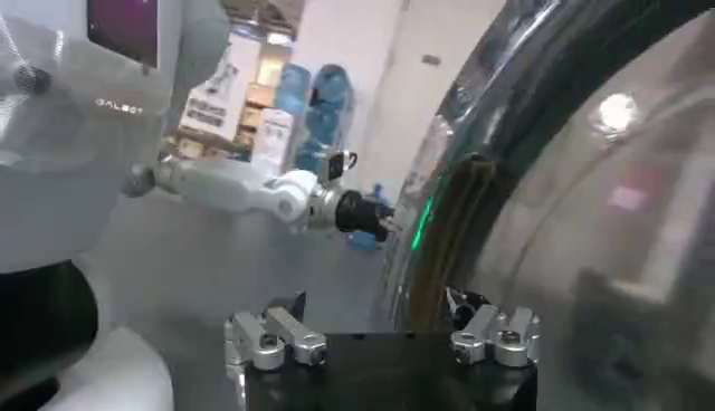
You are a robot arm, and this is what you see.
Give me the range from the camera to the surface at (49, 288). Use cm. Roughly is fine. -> Approximately 38 cm.
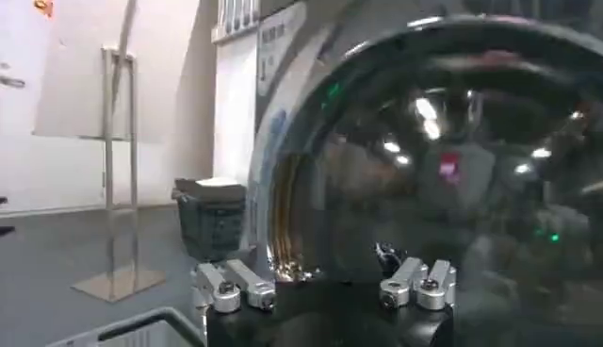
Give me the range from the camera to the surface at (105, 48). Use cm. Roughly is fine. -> Approximately 121 cm.
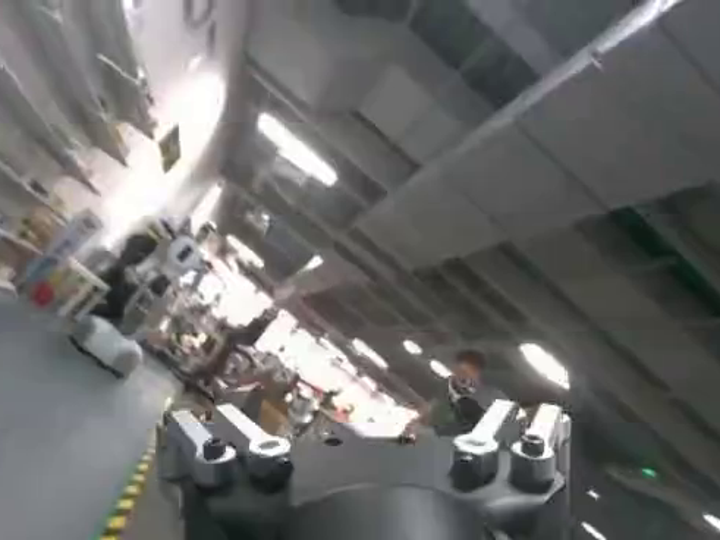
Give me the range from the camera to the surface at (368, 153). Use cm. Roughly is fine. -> Approximately 540 cm.
